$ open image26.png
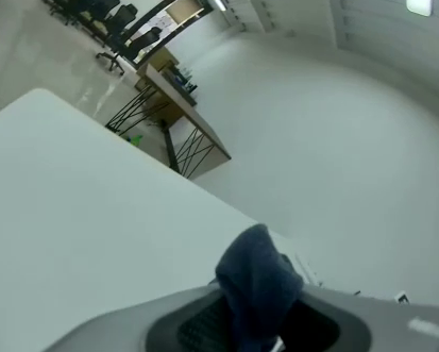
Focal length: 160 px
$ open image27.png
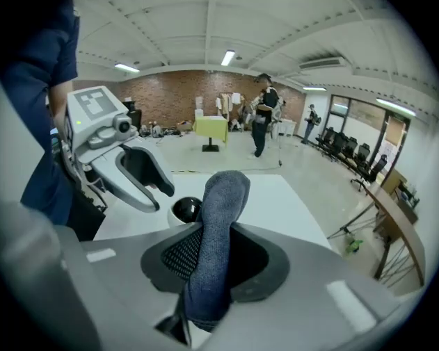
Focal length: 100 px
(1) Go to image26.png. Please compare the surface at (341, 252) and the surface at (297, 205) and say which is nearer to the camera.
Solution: the surface at (341, 252)
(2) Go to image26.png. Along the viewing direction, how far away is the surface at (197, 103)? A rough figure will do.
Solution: 248 cm
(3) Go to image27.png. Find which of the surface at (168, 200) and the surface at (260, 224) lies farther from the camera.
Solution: the surface at (168, 200)
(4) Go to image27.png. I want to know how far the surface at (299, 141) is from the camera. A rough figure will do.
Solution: 377 cm
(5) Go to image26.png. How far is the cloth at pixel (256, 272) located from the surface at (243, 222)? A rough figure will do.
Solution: 41 cm
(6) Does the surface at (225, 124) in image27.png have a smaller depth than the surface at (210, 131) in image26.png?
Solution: no
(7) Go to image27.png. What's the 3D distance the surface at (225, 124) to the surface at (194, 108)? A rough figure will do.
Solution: 273 cm
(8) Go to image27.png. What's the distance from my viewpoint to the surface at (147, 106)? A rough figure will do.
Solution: 335 cm
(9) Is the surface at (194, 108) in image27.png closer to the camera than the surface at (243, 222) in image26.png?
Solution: no
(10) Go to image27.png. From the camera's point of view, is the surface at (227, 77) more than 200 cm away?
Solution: yes
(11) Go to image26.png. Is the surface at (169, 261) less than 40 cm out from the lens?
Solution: yes
